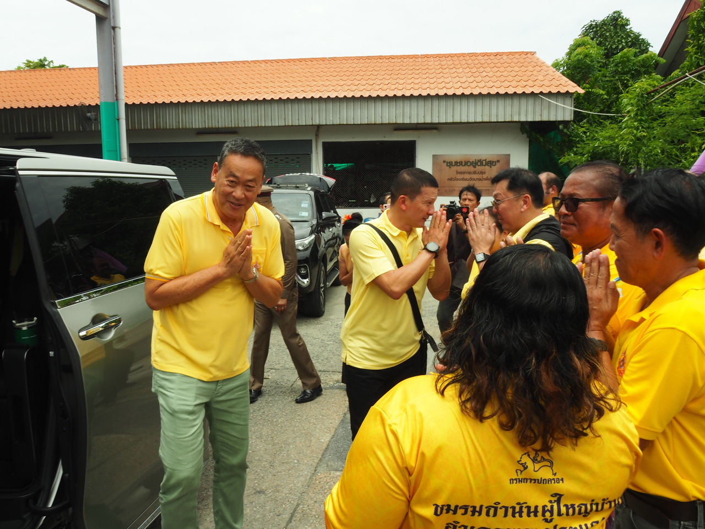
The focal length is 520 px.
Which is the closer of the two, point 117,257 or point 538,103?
point 117,257

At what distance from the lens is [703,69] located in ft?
24.7

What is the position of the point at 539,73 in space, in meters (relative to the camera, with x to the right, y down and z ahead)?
(5.45, -5.57, 15.30)

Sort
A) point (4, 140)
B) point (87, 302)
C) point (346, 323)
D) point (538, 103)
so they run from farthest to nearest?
point (4, 140) > point (538, 103) > point (346, 323) > point (87, 302)

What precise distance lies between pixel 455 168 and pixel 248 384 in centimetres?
1279

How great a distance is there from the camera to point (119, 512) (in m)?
2.29

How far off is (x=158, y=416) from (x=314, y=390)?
89.7 inches

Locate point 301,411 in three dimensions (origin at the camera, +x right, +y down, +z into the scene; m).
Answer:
(-0.44, 1.27, 4.54)

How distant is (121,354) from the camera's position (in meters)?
2.41

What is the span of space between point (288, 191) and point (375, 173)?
6263 millimetres

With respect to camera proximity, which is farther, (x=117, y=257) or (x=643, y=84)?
(x=643, y=84)

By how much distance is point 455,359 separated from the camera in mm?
1270

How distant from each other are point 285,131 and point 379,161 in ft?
9.27

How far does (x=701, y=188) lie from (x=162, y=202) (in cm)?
276

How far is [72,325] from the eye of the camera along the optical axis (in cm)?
213

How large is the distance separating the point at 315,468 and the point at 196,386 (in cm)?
153

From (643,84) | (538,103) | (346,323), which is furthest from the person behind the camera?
(538,103)

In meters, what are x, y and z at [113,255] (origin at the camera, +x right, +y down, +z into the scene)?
(-1.19, -0.04, 2.62)

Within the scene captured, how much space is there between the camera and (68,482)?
210 centimetres

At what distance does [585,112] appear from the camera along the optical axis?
13.0m

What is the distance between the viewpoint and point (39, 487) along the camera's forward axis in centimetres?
219

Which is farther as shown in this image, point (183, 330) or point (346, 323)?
point (346, 323)

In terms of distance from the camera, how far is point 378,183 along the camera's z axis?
49.1ft
